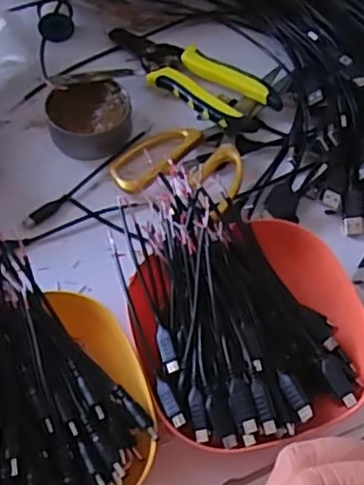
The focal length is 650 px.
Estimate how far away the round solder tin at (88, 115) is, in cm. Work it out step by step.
Opposite edges: (47, 122), (132, 122)
True size parallel to the image plane: about 6.5 cm
Size in the image = 132 - 47 = 85 px
Distance = focal length * true size / size in the image = 650 * 6.5 / 85 = 49.7 cm
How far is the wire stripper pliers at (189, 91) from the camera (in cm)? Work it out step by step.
Opposite edges: (114, 28), (281, 110)
True size parallel to the image plane: about 15.2 cm
Size in the image = sqrt((281 - 114)^2 + (110 - 28)^2) = 186 px
Distance = focal length * true size / size in the image = 650 * 15.2 / 186 = 53.1 cm
